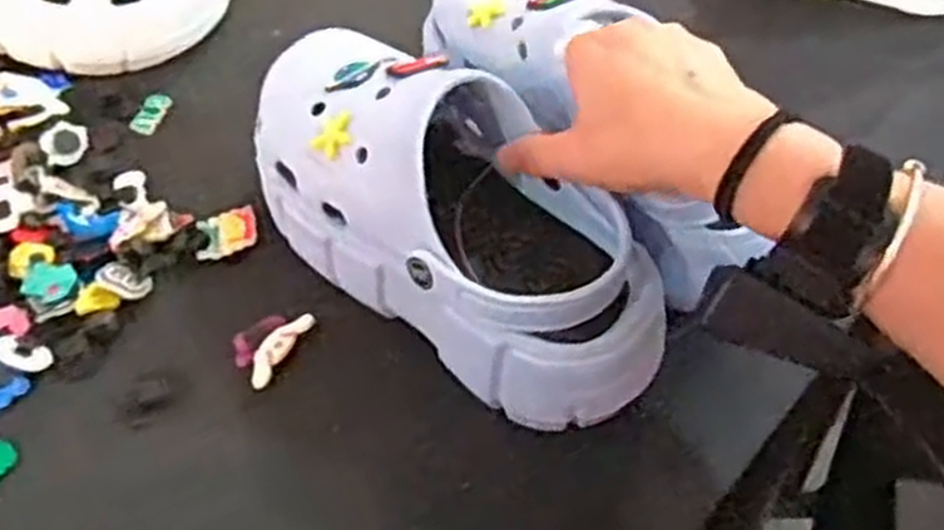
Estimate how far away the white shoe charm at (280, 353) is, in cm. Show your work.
Opposite edges: (311, 312), (252, 389)
Physical size ≈ 4.9 cm
Size in the image = √((311 − 252)² + (389 − 312)²) = 97 px
Focal length ≈ 990 px
Distance from the camera = focal length × physical size / size in the image = 990 × 4.9 / 97 = 50.0 cm
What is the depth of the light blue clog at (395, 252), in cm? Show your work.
Opposite edges: (268, 69), (658, 374)
Physical size ≈ 25.2 cm
Size in the image = √((658 − 268)² + (374 − 69)²) = 495 px
Distance from the camera = focal length × physical size / size in the image = 990 × 25.2 / 495 = 50.4 cm
